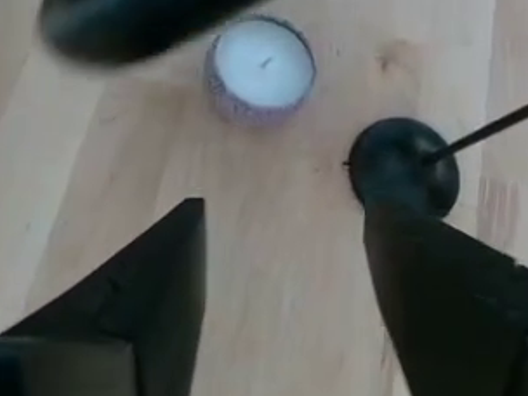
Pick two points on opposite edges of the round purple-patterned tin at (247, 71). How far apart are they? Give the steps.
Real size ≈ 6.1 cm
Opposite edges: (205, 71), (315, 71)
Apparent size = 315 − 205 = 110 px
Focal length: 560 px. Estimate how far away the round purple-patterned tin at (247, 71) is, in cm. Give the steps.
Distance = focal length × real size / apparent size = 560 × 6.1 / 110 = 31.1 cm
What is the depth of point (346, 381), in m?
0.294
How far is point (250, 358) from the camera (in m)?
0.290
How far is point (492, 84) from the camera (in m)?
0.372
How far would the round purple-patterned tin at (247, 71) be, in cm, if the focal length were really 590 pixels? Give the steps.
Distance = focal length × real size / apparent size = 590 × 6.1 / 110 = 32.7 cm
